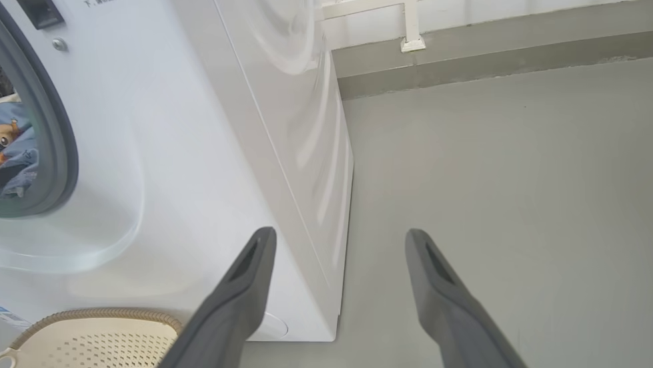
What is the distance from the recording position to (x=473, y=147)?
65.0 cm

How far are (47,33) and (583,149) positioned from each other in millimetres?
745

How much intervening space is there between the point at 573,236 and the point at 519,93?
42.3cm

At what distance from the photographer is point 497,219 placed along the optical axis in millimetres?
511

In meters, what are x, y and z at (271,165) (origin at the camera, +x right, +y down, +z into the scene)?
(-0.045, -0.015, 0.269)

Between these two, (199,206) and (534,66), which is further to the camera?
(534,66)

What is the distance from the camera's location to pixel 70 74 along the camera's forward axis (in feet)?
0.714

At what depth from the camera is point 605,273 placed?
0.405m

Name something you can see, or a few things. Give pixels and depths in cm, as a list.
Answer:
- machine [204, 111]: 20.5 cm
- low kerb [537, 44]: 76.0 cm

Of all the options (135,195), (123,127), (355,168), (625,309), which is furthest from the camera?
(355,168)

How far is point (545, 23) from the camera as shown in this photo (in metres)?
0.835

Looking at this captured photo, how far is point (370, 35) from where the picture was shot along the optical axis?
90.9 cm

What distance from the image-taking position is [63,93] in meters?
0.230

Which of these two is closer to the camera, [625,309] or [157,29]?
[157,29]

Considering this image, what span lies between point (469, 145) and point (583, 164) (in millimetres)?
196

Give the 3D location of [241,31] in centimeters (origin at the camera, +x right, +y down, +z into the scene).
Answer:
(-6.1, -11.2, 23.4)

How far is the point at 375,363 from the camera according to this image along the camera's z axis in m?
0.401

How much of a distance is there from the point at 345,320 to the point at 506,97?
0.636 meters
